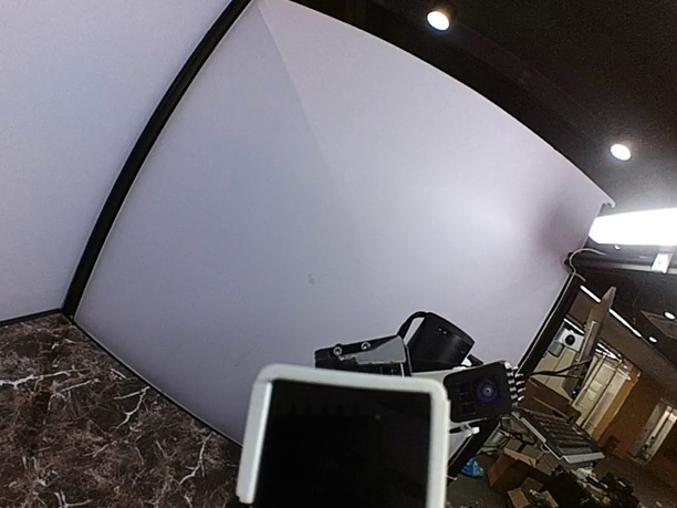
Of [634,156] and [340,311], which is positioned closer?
[340,311]

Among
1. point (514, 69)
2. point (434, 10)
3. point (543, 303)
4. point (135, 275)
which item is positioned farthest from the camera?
point (514, 69)

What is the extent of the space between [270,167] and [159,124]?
29.8 cm

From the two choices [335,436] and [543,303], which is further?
[543,303]

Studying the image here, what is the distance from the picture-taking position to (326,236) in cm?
78.8

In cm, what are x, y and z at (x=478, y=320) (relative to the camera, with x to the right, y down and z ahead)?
(30.2, 14.2, 77.3)

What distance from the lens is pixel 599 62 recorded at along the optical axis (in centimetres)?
169.9

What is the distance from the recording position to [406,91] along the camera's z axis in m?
0.77

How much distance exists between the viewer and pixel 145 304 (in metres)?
0.81

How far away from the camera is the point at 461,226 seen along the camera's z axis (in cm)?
77.1

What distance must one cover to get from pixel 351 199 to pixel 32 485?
76.4cm

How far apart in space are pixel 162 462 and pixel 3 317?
0.47 meters

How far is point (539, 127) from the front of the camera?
2.61 meters

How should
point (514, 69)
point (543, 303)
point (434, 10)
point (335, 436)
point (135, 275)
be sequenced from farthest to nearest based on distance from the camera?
point (514, 69)
point (434, 10)
point (135, 275)
point (543, 303)
point (335, 436)

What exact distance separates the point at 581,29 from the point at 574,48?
0.16m

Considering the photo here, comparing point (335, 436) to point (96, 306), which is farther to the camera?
point (96, 306)

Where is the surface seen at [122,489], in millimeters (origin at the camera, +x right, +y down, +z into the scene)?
(-329, 361, 436)

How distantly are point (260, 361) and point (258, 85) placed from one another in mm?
616

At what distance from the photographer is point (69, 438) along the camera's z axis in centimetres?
45.3

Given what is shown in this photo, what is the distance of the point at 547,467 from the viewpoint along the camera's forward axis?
9.505ft

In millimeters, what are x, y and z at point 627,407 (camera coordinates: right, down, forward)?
(4427, 2306, 4282)

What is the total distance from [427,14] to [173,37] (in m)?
2.08

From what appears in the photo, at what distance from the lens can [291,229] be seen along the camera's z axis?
791 millimetres
